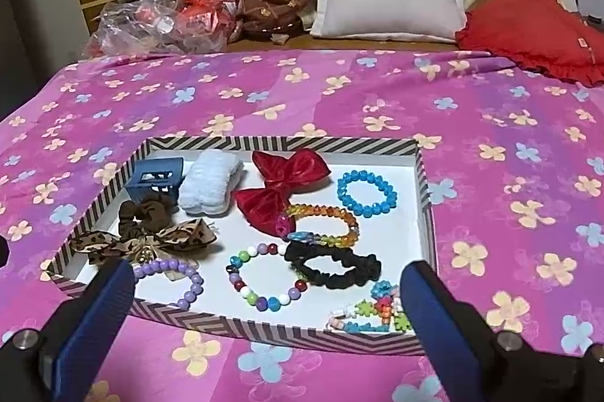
Operator: Putting the black scrunchie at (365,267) into the spot the red bow currently occupies means moving it which way in the image, left or right?
Robot: Left
Operator: If a caption for this image read 'the red bow is on the left, the black scrunchie is on the right', would the caption contain an error?
Robot: No
